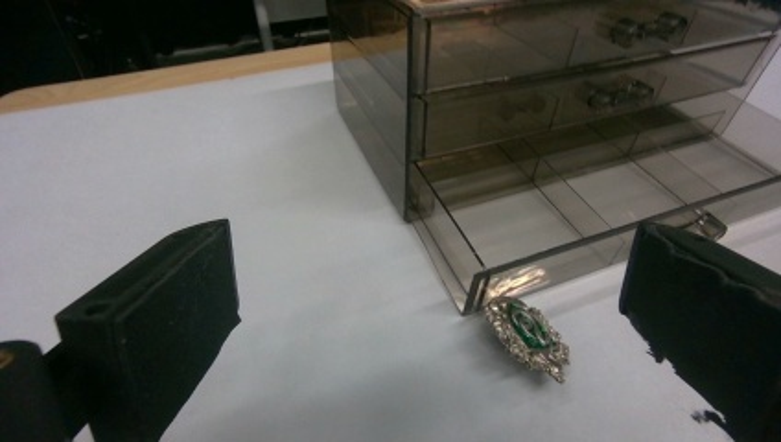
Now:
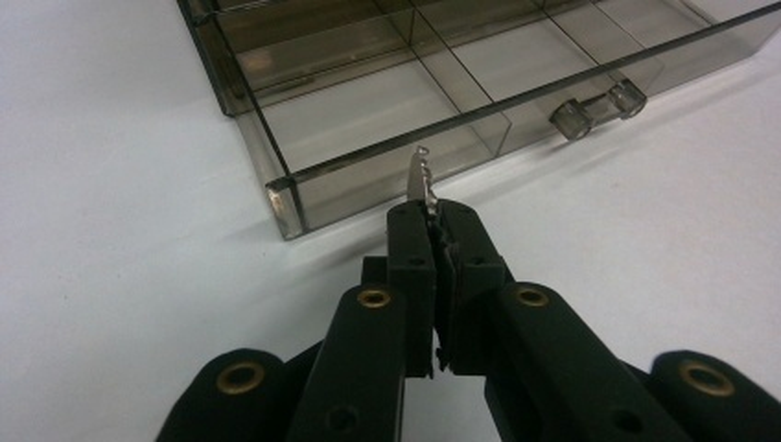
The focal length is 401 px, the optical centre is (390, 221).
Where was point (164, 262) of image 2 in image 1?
[376, 322]
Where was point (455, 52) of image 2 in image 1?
[570, 184]
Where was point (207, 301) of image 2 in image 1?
[410, 352]
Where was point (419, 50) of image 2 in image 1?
[538, 182]
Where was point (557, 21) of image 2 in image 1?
[639, 163]
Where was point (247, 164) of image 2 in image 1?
[423, 257]
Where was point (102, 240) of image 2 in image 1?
[330, 302]
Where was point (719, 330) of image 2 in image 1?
out of view
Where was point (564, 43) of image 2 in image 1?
[648, 180]
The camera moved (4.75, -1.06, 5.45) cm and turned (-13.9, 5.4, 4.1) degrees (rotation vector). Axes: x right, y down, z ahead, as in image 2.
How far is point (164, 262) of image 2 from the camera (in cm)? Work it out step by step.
Match in image 1: (376, 322)
Lens distortion: small
Without the rotation = (376, 322) rotated by (13.9, -5.4, -4.1) degrees = (342, 225)
Parallax in x = 342 - 164 = 178 px
Pixels from centre = 342 - 390 = -48 px
Depth = (focal length * move right - pixels from centre * move ahead) / parallax = (401 * 4.75 - (-48) * 5.45) / 178 = (1904.75 - (-261.6)) / 178 = 2166.35 / 178 = 12.2 cm
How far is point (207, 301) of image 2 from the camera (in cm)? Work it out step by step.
Match in image 1: (410, 352)
Lens distortion: small
Without the rotation = (410, 352) rotated by (13.9, -5.4, -4.1) degrees = (377, 250)
Parallax in x = 377 - 207 = 170 px
Pixels from centre = 377 - 390 = -13 px
Depth = (focal length * move right - pixels from centre * move ahead) / parallax = (401 * 4.75 - (-13) * 5.45) / 170 = (1904.75 - (-70.85)) / 170 = 1975.6 / 170 = 11.6 cm
